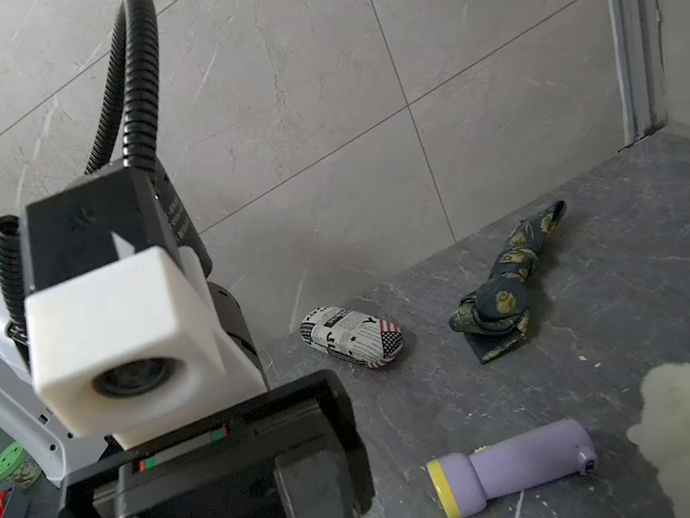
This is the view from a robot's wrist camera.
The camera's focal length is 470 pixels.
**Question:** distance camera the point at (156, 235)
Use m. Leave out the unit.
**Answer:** 0.095

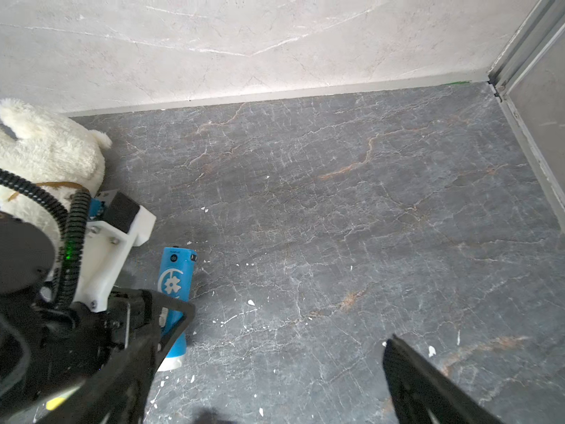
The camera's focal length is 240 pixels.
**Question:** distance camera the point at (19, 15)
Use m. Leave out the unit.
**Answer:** 0.351

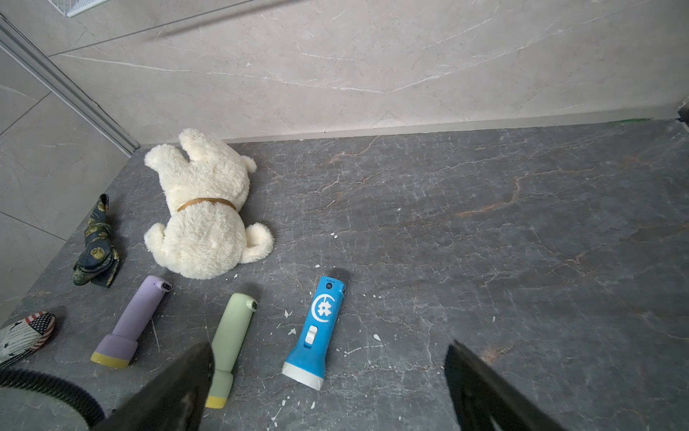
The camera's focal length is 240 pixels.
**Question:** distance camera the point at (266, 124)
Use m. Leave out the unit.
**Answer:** 0.559

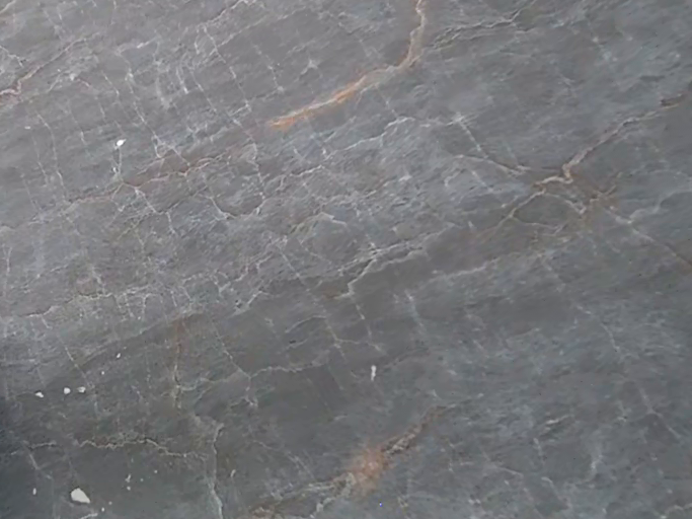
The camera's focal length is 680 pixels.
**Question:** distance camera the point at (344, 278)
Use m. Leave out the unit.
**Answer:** 0.317

